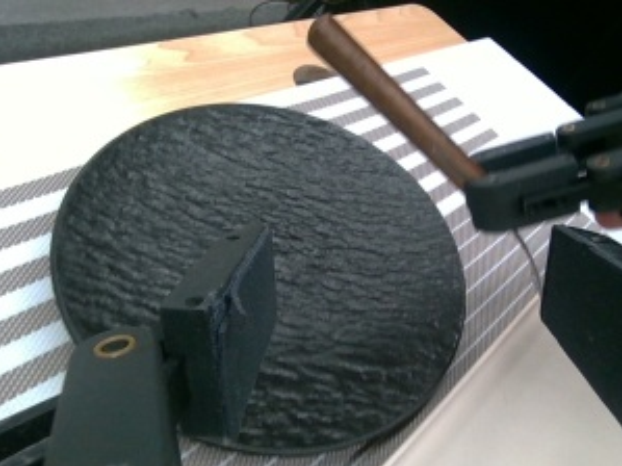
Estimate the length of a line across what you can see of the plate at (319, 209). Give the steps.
Real size ≈ 20.4 cm
Opposite edges: (104, 147), (425, 403)
Size in the image = √((425 - 104)² + (403 - 147)²) = 411 px
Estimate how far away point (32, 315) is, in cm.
19.6
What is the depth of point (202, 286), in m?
0.08
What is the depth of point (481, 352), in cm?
25.8
